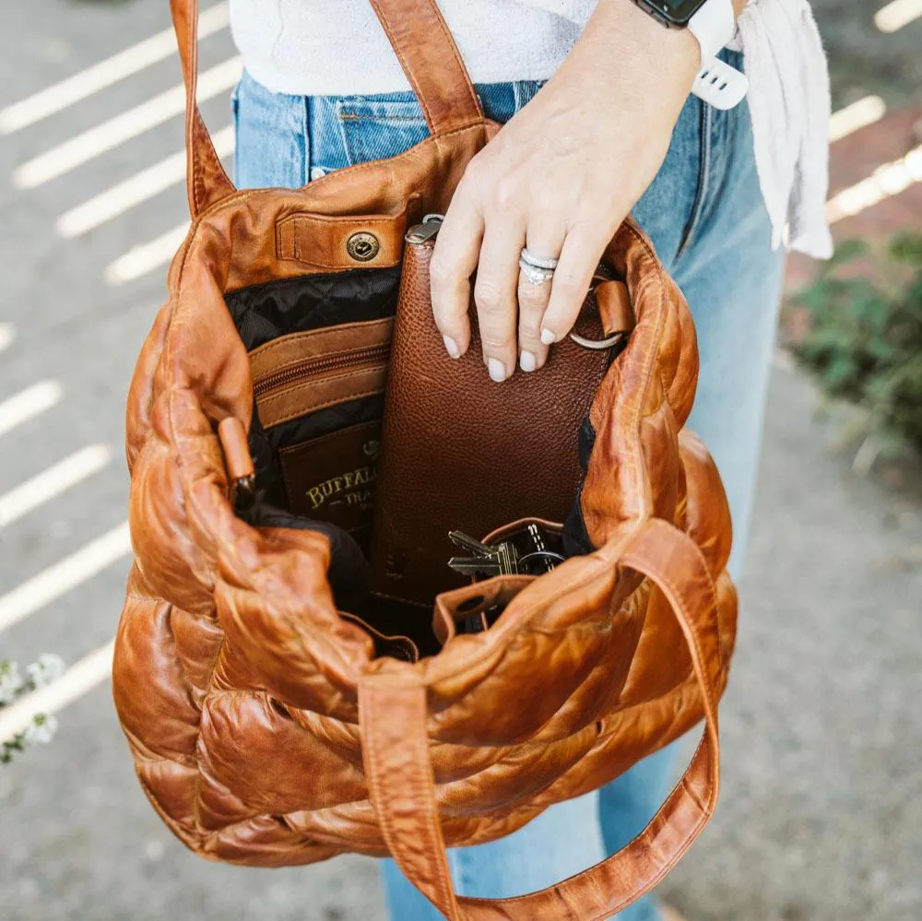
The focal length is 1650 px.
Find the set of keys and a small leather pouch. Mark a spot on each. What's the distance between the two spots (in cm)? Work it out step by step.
Set of keys: pixel (504, 555), depth: about 79.0 cm
Small leather pouch: pixel (473, 440), depth: about 85.9 cm
Gap across the image: about 5.8 cm
Depth gap = 85.9 - 79.0 = 6.9 cm
Total distance = sqrt(gap across the image^2 + depth gap^2) = sqrt(5.8^2 + 6.9^2) = 9.0 cm
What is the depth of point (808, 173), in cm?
90.1
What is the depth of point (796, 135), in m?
0.871
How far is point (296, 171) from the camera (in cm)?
86.1
